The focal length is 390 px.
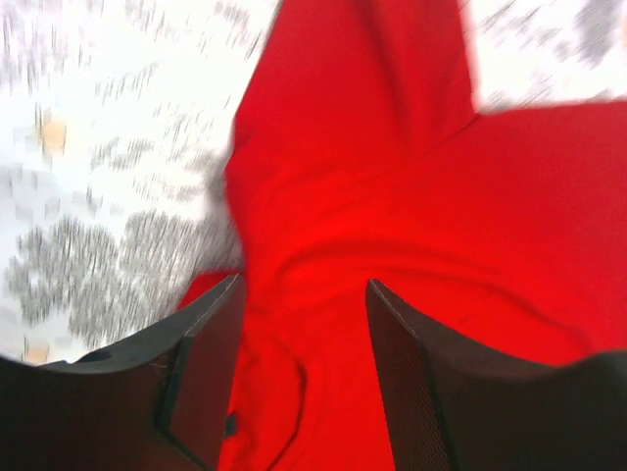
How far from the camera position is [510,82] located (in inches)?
11.62

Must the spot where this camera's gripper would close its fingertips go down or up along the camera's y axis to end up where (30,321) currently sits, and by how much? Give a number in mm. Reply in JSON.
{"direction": "down", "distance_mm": 25}

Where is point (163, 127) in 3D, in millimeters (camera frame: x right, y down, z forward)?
(-74, -58, 199)

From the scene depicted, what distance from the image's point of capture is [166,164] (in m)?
0.205

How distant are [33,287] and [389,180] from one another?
0.219 metres

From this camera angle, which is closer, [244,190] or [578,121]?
[244,190]

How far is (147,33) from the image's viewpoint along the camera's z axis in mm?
185

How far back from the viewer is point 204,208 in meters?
0.220

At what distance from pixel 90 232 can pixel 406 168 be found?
201 millimetres

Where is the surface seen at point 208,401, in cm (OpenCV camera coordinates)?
(-2.5, 4.2, 9.9)

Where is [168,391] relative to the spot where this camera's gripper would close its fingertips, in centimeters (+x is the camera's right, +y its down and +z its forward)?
(-2.4, 1.0, -7.8)

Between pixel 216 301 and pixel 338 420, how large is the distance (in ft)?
0.756

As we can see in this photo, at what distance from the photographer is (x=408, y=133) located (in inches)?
10.35

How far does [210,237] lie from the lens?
0.226m

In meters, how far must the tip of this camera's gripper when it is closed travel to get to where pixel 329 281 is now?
0.121

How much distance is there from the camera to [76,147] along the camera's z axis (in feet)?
0.607

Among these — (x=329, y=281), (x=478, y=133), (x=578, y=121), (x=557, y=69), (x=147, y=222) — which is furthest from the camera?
(x=578, y=121)

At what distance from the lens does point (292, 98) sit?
0.222 metres

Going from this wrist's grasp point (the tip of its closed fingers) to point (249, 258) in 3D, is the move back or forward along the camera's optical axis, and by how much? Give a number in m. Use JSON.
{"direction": "forward", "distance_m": 0.084}

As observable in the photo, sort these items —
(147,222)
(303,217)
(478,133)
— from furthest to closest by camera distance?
(478,133) > (303,217) > (147,222)

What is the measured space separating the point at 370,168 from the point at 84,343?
0.202m

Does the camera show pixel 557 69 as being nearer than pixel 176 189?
No

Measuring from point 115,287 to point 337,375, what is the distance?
171 millimetres

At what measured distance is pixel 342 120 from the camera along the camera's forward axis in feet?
0.783

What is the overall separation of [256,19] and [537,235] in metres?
0.302

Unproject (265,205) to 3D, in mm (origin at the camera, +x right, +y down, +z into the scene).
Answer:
(-24, -20, 231)

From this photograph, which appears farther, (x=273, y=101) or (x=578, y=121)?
(x=578, y=121)
